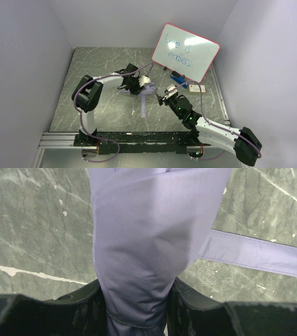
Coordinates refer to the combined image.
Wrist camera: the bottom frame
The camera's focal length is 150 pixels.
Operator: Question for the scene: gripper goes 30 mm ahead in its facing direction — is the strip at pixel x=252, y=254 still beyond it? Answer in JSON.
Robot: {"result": false}
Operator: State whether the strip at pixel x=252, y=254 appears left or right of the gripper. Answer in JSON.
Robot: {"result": "right"}
